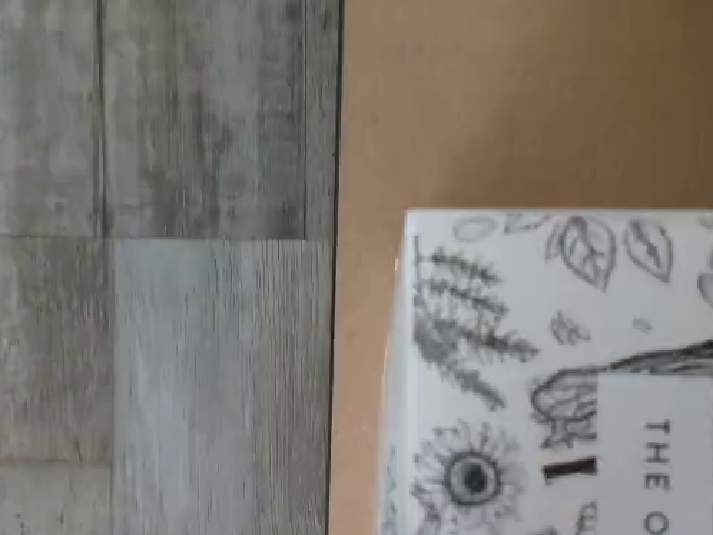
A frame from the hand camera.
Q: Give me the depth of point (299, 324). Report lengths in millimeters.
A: About 370 millimeters.
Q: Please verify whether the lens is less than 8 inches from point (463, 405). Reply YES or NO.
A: YES
